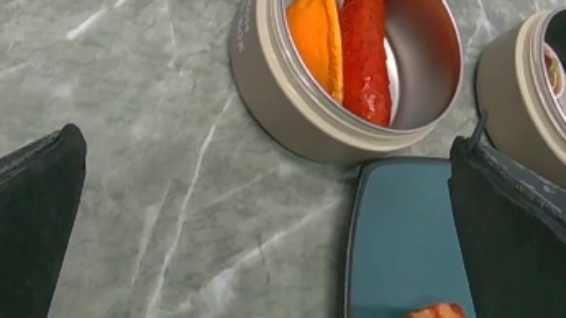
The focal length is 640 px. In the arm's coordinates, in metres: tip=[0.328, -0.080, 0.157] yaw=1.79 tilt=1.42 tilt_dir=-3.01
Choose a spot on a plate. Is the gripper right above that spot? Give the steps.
Plate: at (402, 248)
Where the gripper would land: (94, 263)
Error right in the image ≈ 0.143 m
Error up in the image ≈ 0.021 m
Image right, in the arm's axes = (cos(yaw), sin(yaw)) = (cos(1.79), sin(1.79)) = (-0.217, 0.976)
Image up, in the arm's axes = (-sin(yaw), cos(yaw)) = (-0.976, -0.217)
Move = error right × image right + error up × image up = 0.143 × (-0.217, 0.976) + 0.021 × (-0.976, -0.217) = (-0.052, 0.135) m
Target = tip + move = (0.328, -0.080) + (-0.052, 0.135) = (0.276, 0.055) m
Distance to move = √((-0.052)² + 0.135²) = 0.145 m
Lined up (within 0.02 m)? 0.145 ≥ 0.02, so no
